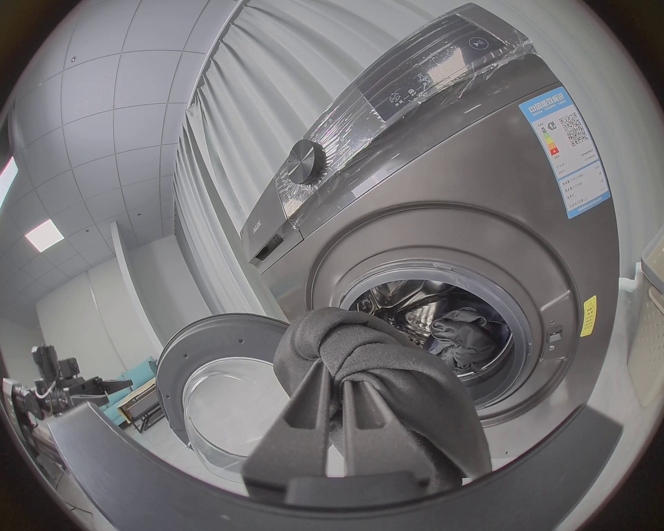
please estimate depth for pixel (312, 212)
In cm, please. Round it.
25 cm

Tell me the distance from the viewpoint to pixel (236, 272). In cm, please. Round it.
134 cm

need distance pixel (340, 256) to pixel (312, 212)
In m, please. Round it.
0.08 m

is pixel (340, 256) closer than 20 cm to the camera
nope

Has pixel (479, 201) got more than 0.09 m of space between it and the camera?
yep

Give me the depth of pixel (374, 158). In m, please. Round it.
0.17 m

